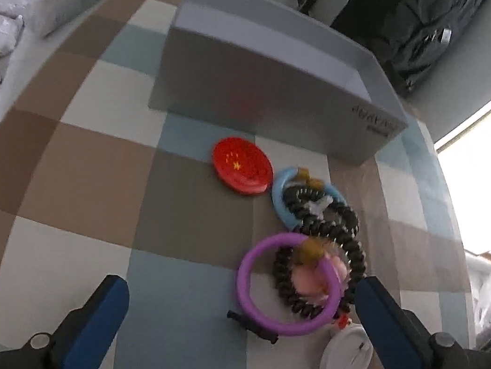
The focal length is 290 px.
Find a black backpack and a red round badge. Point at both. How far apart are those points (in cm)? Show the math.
Black backpack: pixel (419, 3), depth ~ 33.7 cm
Red round badge: pixel (242, 164), depth ~ 17.4 cm
Difference in the image plane ~ 44.4 cm
Depth difference = 33.7 - 17.4 = 16.3 cm
Straight-line distance = sqrt(difference in the image plane**2 + depth difference**2) = sqrt(44.4**2 + 16.3**2) = 47.3 cm
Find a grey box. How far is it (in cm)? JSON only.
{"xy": [247, 63], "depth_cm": 14.5}
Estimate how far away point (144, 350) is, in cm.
11.1
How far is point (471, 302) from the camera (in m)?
0.226
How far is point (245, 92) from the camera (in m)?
0.163
